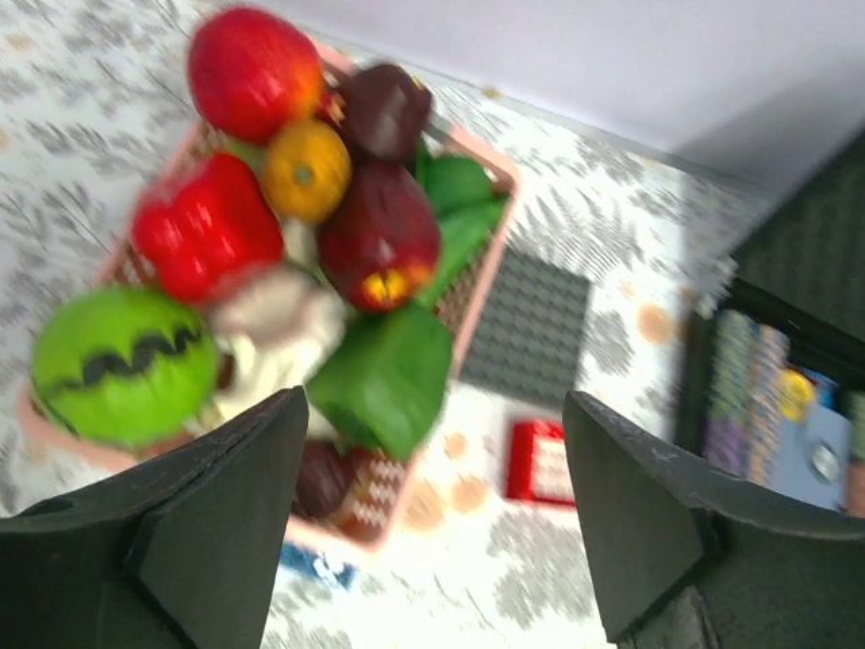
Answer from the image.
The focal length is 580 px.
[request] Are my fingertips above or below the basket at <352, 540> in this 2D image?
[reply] above
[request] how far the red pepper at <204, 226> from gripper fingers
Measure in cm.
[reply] 17
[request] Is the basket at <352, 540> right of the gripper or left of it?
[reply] left
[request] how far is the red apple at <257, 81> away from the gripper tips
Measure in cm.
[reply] 23
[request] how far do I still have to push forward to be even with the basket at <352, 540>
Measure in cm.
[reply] 4
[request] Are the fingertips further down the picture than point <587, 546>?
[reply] no
